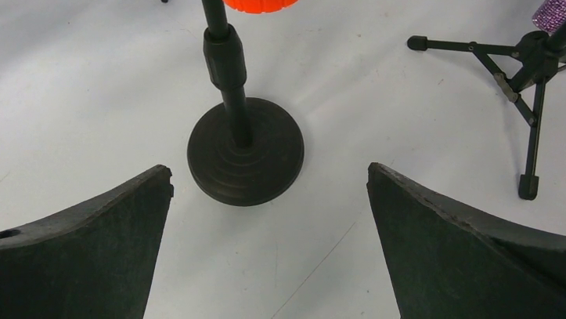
Input: Please report the distance between the fingertips and the tripod leg @ (528, 185).
A) 6.3 inches
B) 10.2 inches
C) 16.5 inches
Output: B) 10.2 inches
Input: Guess how far the round-base stand @ (243, 175) is from the lens.
A) 47.0 inches
B) 11.8 inches
C) 29.7 inches
D) 18.7 inches
Output: B) 11.8 inches
Input: The gripper needs to line up with the round-base stand @ (243, 175); what side-to-side move does that take?
A) left by 0.9 inches
B) right by 0.9 inches
Output: A) left by 0.9 inches
